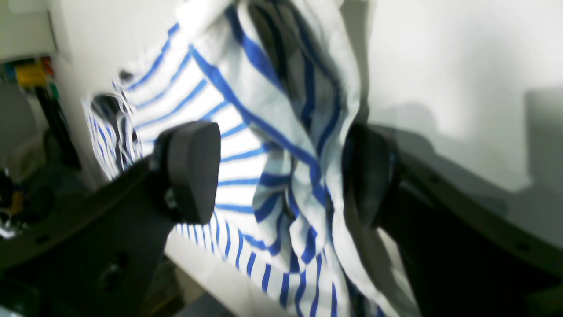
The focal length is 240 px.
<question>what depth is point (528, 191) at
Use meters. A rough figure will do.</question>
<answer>0.08 m</answer>
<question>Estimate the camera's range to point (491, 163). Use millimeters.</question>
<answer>81 mm</answer>
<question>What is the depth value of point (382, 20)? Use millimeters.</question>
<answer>89 mm</answer>
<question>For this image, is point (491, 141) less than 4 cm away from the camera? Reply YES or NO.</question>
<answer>NO</answer>
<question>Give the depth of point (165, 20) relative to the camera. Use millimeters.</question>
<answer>183 mm</answer>
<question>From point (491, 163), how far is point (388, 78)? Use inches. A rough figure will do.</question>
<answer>2 in</answer>
